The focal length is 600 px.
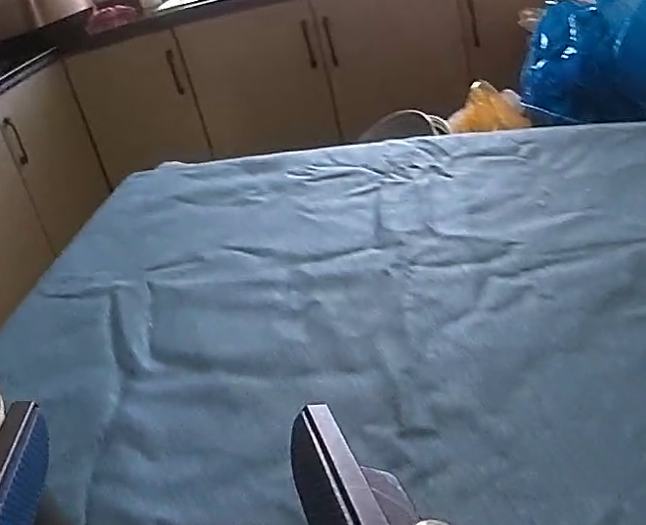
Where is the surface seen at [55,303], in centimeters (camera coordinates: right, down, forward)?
(-21.2, 3.4, 44.5)

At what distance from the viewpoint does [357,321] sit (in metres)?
0.377

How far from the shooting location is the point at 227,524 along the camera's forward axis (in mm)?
261

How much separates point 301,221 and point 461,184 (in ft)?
0.467

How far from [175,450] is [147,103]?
1.443 meters

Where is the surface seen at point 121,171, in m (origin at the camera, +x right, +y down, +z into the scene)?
(-0.597, -0.275, 1.714)

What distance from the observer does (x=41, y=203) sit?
140.6cm

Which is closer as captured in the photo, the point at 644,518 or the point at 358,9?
the point at 644,518

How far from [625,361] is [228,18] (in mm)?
1362

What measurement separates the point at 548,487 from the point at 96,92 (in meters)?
1.621

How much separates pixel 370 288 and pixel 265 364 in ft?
0.301

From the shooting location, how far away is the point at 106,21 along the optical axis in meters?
1.618

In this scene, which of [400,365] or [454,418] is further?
[400,365]

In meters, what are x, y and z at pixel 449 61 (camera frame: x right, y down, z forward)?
(0.334, -0.491, 1.428)

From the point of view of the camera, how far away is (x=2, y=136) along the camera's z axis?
1.259 m

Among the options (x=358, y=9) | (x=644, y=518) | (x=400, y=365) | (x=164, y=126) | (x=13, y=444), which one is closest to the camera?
(x=13, y=444)

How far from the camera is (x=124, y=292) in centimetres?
44.2

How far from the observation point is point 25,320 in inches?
16.89

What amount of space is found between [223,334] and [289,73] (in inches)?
48.47

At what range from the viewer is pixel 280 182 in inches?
22.14

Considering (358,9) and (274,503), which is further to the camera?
(358,9)

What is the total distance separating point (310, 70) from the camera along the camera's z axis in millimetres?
1485

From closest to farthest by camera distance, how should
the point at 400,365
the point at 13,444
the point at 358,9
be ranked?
the point at 13,444, the point at 400,365, the point at 358,9
